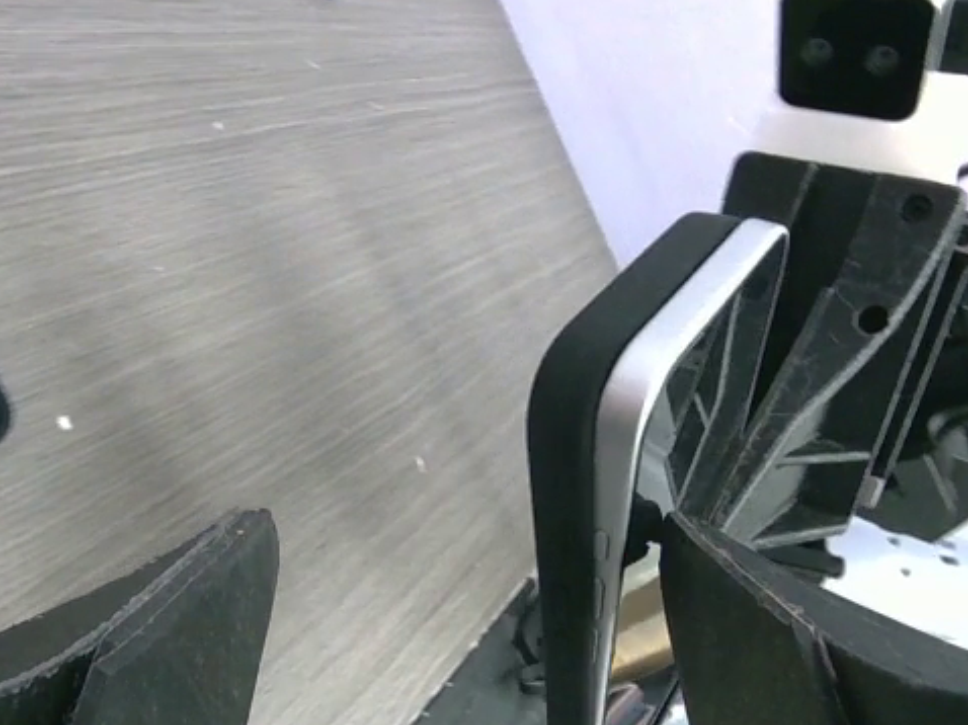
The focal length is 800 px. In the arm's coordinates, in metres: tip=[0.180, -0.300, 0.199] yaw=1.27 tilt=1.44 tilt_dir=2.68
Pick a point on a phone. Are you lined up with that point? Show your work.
Phone: pixel (606, 371)
Going straight down, the gripper lands at: (466, 528)
Gap right in the picture ≈ -0.015 m, after correcting for the viewing angle (in raw pixels, the point is right of the landing spot)
Gap up in the picture ≈ 0.011 m
Picture right, in the arm's axes = (cos(yaw), sin(yaw)) = (cos(1.27), sin(1.27)) = (0.296, 0.955)
Picture up, in the arm's axes = (-sin(yaw), cos(yaw)) = (-0.955, 0.296)
Move = gap right × picture right + gap up × picture up = -0.015 × (0.296, 0.955) + 0.011 × (-0.955, 0.296) = (-0.015, -0.011) m
Target = tip + move = (0.180, -0.300) + (-0.015, -0.011) = (0.165, -0.311) m
Length of the move = √((-0.015)² + (-0.011)²) = 0.019 m
Lined up (within 0.02 m)? 0.019 < 0.02, so yes
